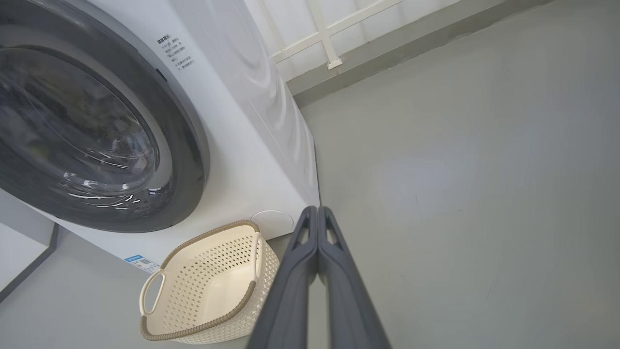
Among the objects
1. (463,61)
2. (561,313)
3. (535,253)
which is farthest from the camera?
(463,61)

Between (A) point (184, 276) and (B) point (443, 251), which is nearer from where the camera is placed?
(B) point (443, 251)

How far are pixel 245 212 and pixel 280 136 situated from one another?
0.625 feet

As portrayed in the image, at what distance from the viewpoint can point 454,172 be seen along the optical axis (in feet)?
1.718

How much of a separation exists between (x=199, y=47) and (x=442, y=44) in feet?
3.191

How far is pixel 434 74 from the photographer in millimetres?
831

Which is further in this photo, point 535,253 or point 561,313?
point 535,253

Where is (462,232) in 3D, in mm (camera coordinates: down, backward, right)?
(111, -428, 281)

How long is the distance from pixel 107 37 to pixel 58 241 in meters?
1.858

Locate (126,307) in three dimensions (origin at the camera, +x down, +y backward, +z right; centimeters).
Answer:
(42.3, -72.1, -57.1)

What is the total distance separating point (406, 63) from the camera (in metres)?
0.984

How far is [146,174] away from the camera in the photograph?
48.6cm

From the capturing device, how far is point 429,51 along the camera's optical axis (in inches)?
37.47

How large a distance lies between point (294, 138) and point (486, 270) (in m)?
0.460

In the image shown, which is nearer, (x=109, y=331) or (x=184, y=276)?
(x=184, y=276)

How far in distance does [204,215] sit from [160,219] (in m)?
0.088

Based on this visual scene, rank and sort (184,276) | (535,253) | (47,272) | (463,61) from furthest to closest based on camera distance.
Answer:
1. (47,272)
2. (463,61)
3. (184,276)
4. (535,253)

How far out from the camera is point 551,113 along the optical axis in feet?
1.676

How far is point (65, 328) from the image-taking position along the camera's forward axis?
79.0 centimetres

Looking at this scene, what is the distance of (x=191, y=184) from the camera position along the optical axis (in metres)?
0.419

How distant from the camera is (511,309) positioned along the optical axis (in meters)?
0.323

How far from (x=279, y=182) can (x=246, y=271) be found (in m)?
0.290

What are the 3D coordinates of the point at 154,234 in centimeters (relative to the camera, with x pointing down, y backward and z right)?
(15.4, -58.2, -38.3)
